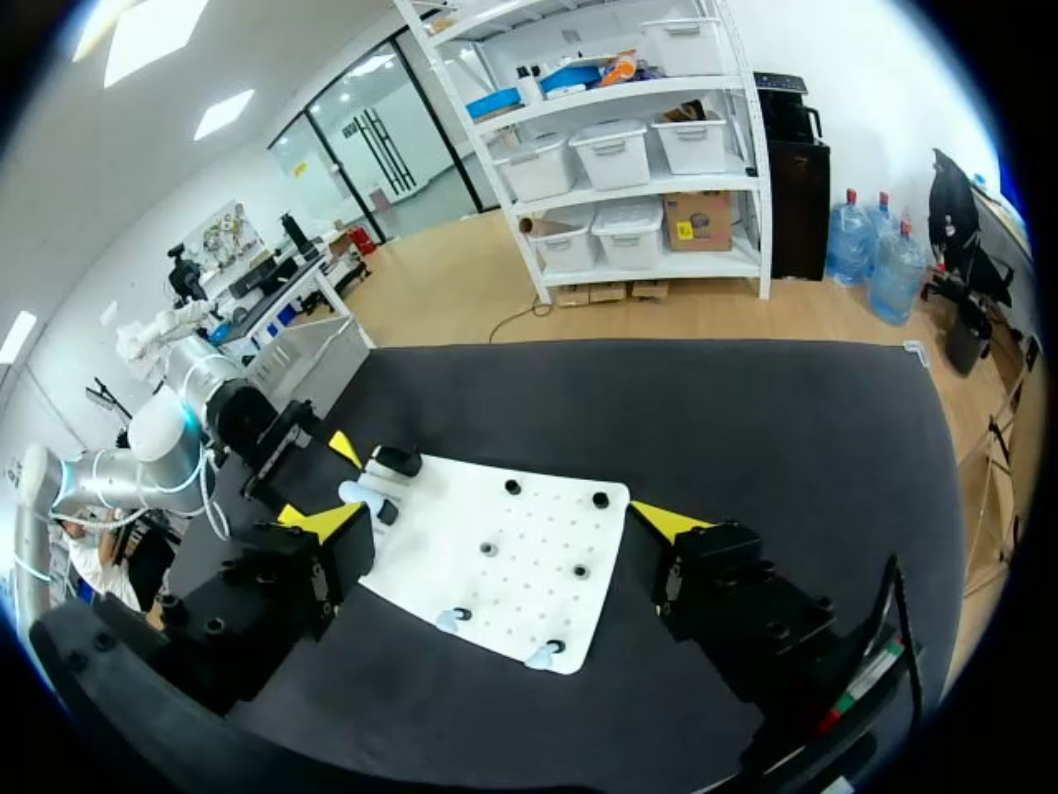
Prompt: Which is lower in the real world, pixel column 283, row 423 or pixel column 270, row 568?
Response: Pixel column 283, row 423 is lower.

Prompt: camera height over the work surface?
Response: The camera is at 27.0 cm.

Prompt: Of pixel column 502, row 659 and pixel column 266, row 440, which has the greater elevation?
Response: Pixel column 266, row 440 is higher.

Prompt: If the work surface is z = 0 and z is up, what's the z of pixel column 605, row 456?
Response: Its height is 0.0 cm.

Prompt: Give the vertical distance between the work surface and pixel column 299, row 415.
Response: Its height is 11.4 cm.

